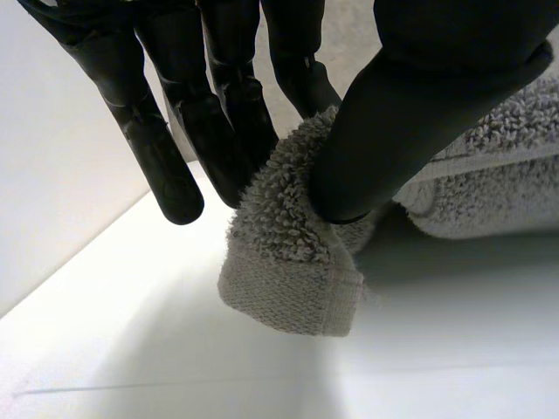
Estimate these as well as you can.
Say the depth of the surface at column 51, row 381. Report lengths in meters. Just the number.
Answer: 0.323
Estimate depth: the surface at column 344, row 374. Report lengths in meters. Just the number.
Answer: 0.239
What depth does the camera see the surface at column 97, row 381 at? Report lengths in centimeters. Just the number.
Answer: 30.8
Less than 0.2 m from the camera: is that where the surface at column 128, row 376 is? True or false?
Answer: false
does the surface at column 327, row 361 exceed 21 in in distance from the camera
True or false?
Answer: false
